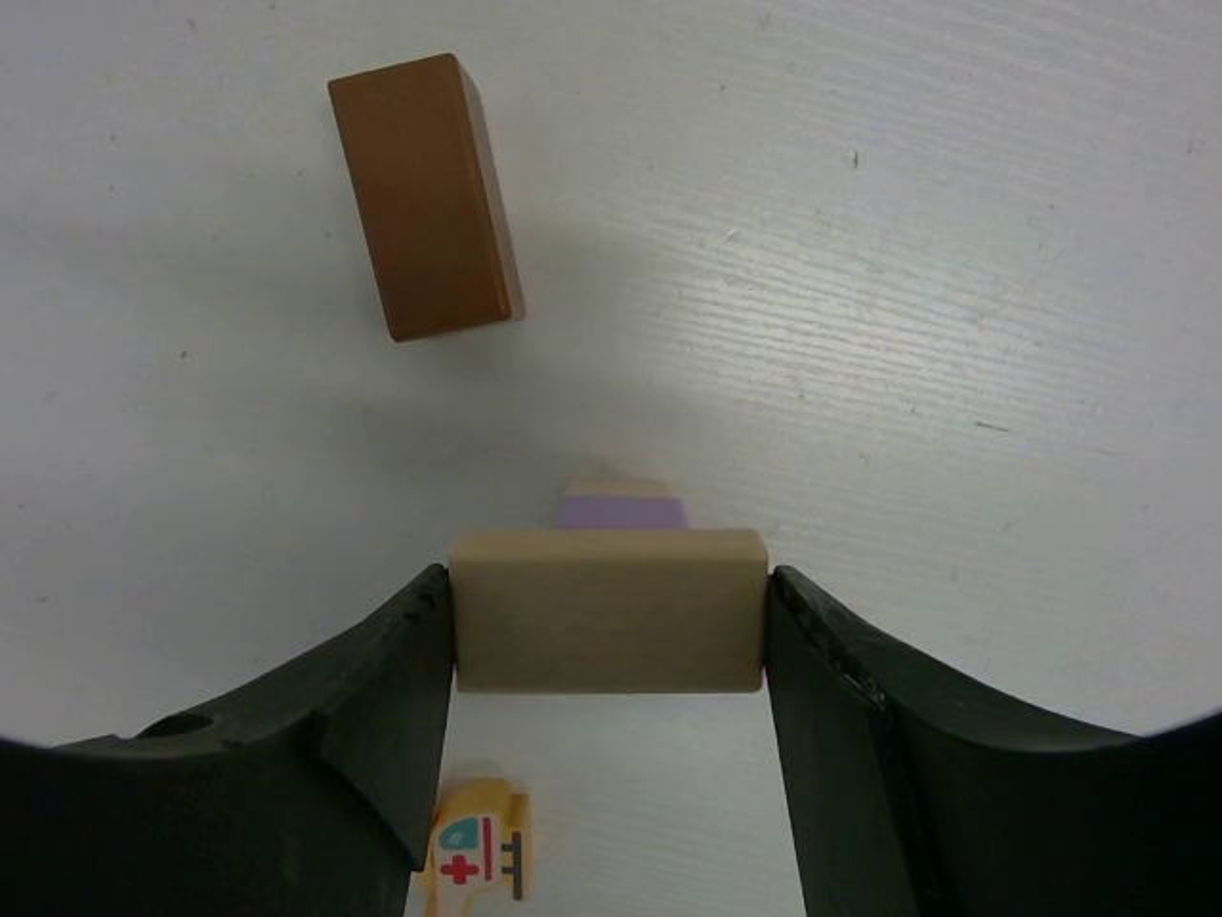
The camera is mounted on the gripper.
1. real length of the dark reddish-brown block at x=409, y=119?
6.0 cm.
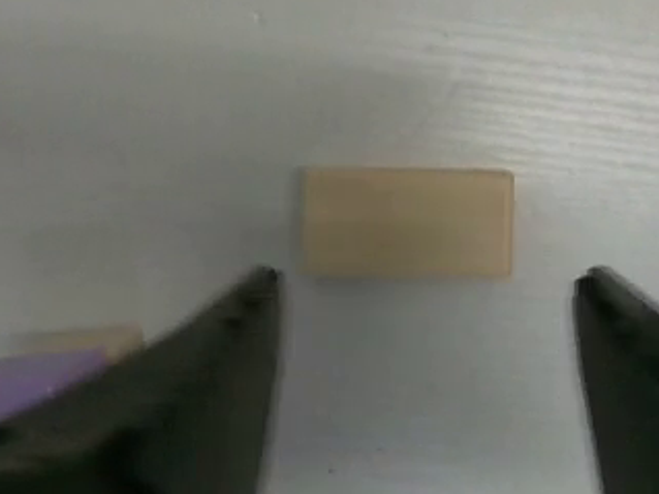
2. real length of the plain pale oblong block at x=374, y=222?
5.7 cm.
